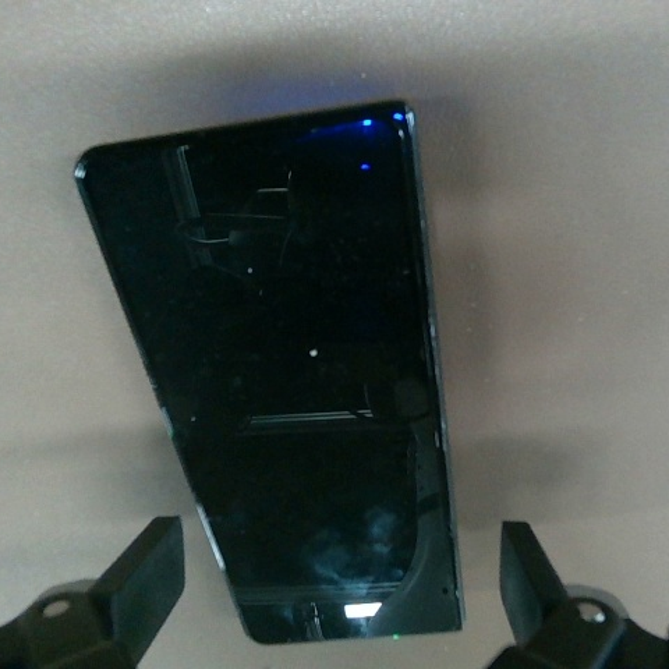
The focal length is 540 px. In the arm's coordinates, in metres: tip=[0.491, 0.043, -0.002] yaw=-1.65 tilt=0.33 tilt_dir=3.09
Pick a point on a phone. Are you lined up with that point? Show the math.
Phone: at (294, 389)
Where the gripper would land: (347, 532)
Error right in the image ≈ -0.010 m
Error up in the image ≈ 0.058 m
Image right, in the arm's axes = (cos(yaw), sin(yaw)) = (cos(-1.65), sin(-1.65)) = (-0.079, -0.997)
Image up, in the arm's axes = (-sin(yaw), cos(yaw)) = (0.997, -0.079)
Move = error right × image right + error up × image up = -0.010 × (-0.079, -0.997) + 0.058 × (0.997, -0.079) = (0.059, 0.005) m
Goal = tip + move = (0.491, 0.043) + (0.059, 0.005) = (0.550, 0.048) m
Distance to move = √(0.059² + 0.005²) = 0.059 m
Lined up (within 0.02 m)? 0.059 ≥ 0.02, so no
